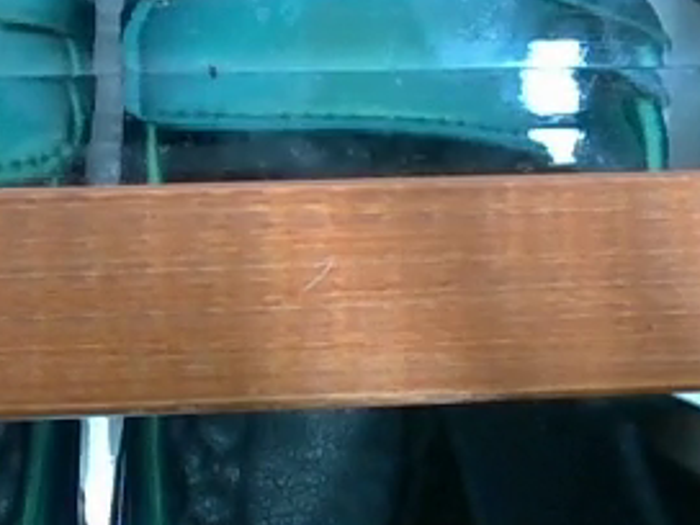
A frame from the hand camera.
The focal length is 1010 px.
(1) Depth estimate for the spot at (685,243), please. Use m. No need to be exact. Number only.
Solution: 0.10
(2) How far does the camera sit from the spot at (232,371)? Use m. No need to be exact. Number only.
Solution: 0.09
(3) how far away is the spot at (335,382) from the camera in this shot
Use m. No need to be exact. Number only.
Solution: 0.09
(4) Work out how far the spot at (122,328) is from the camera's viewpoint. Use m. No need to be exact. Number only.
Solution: 0.09
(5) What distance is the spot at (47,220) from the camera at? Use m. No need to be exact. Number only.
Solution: 0.09
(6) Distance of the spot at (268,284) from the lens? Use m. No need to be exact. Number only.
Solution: 0.09
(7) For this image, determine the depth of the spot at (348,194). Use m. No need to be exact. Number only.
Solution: 0.09
